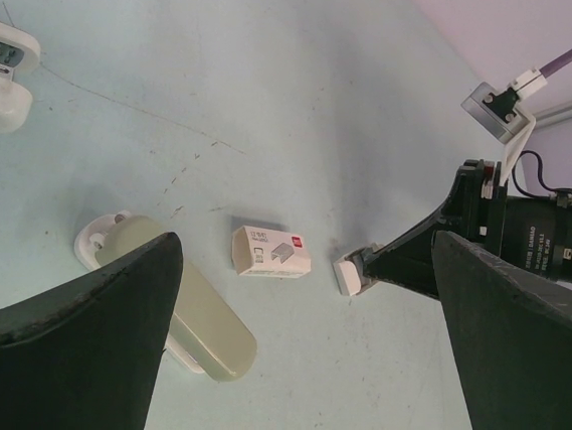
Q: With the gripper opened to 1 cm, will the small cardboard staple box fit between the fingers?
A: no
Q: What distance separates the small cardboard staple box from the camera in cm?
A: 28.8 cm
